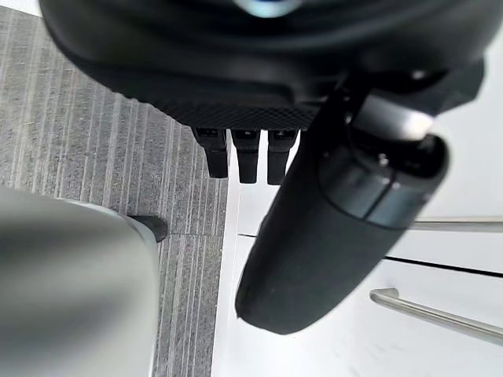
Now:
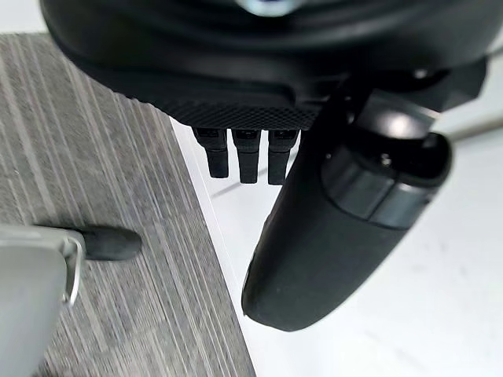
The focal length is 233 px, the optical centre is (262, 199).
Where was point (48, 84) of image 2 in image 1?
hidden
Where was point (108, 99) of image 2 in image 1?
hidden
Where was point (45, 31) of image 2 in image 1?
hidden
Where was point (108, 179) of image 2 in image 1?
[162, 186]
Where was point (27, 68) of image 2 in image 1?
hidden
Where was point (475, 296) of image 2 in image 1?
out of view
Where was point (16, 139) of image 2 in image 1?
[108, 128]
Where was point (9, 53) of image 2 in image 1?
hidden
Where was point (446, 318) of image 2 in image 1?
out of view
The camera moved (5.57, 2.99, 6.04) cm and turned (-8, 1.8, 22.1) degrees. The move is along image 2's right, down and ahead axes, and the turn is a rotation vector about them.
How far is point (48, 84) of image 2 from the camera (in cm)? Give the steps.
Match in image 1: hidden, so can't triangulate
Estimated depth: about 46.0 cm
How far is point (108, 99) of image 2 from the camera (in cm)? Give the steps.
Match in image 1: hidden, so can't triangulate
Estimated depth: about 50.4 cm
